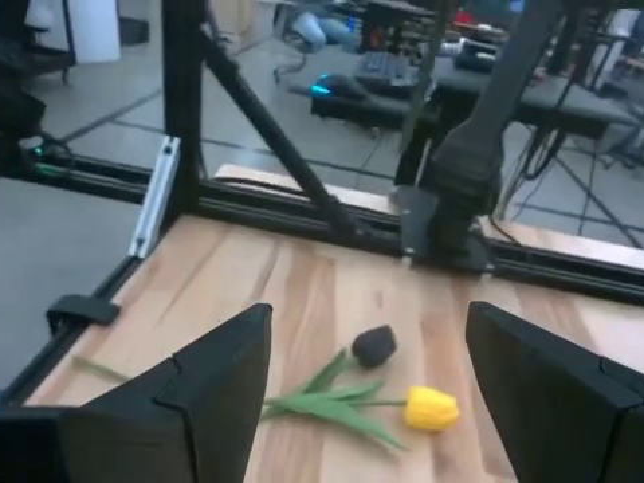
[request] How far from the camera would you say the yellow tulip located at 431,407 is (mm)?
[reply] I'd say 354 mm.
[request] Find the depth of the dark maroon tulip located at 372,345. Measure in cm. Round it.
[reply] That's 41 cm.
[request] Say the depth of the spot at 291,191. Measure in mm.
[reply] About 659 mm.
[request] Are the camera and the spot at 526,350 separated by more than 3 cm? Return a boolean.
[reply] True
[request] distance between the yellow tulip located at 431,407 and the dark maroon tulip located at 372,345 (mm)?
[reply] About 78 mm apart.
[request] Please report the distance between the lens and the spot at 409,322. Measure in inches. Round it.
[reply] Close to 19 in.
